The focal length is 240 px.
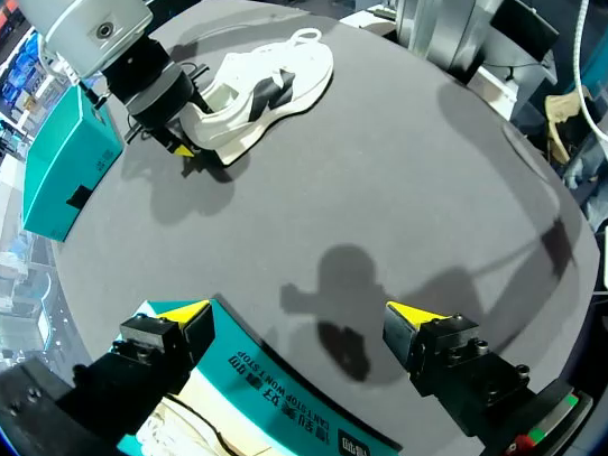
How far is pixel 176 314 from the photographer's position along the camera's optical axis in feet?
0.284

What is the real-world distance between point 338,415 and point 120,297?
1.305ft

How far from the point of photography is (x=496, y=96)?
0.582 meters

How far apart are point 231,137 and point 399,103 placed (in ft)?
0.946

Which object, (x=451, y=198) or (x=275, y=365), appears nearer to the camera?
(x=275, y=365)

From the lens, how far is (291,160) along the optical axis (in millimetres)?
341

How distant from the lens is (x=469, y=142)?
1.053 ft

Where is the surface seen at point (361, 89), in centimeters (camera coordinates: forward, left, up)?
(36.4, -10.2, 24.9)

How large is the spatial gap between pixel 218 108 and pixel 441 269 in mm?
396

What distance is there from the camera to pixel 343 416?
0.246m

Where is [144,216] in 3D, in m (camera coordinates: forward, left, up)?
(0.347, 0.279, 0.018)

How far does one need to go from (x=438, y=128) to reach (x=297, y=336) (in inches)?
15.44

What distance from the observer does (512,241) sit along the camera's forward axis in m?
0.275

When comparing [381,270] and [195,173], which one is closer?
[381,270]

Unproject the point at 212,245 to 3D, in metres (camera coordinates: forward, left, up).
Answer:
(0.322, 0.131, -0.026)

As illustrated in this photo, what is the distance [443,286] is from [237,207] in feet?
1.018

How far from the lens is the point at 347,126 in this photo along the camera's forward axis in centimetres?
34.7

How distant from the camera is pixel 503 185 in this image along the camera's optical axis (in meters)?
0.297

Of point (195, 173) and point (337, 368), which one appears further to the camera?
point (195, 173)

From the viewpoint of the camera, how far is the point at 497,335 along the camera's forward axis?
0.244m

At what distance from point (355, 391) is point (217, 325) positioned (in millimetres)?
197
